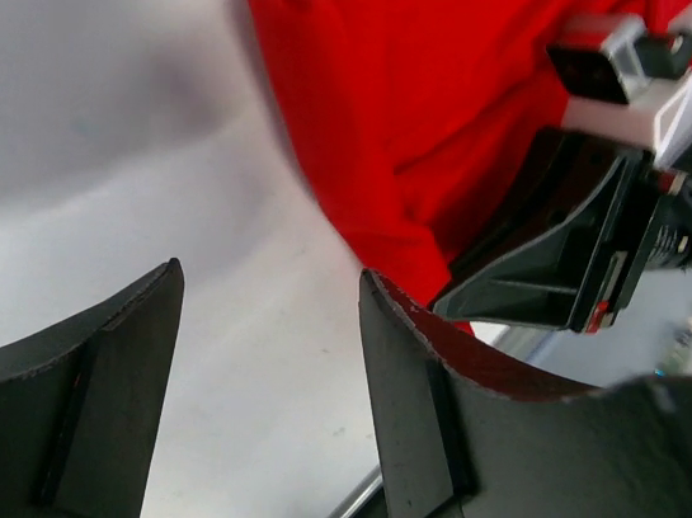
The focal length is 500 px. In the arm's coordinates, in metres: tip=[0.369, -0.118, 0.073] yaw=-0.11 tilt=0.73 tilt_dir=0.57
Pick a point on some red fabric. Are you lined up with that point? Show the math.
Red fabric: at (406, 24)
Spot straight below the gripper: (180, 202)
Error right in the picture ≈ 0.105 m
Error up in the picture ≈ 0.064 m
Picture right, in the arm's axes = (cos(yaw), sin(yaw)) = (cos(-0.11), sin(-0.11)) = (0.994, -0.110)
Picture up, in the arm's axes = (-sin(yaw), cos(yaw)) = (0.110, 0.994)
Move = error right × picture right + error up × picture up = 0.105 × (0.994, -0.110) + 0.064 × (0.110, 0.994) = (0.111, 0.052) m
Goal = tip + move = (0.369, -0.118) + (0.111, 0.052) = (0.480, -0.066) m
Distance to move = √(0.111² + 0.052²) = 0.123 m
Lined up (within 0.02 m)? 0.123 ≥ 0.02, so no
